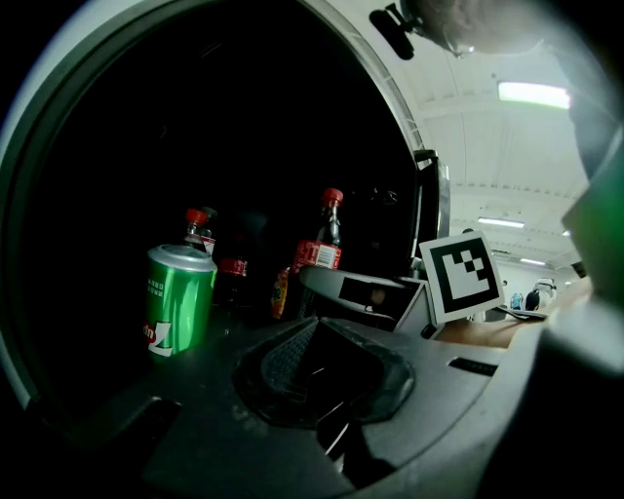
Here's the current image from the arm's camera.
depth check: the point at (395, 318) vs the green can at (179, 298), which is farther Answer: the point at (395, 318)
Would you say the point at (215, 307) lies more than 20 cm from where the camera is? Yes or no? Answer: yes
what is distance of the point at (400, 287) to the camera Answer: 11.4 cm
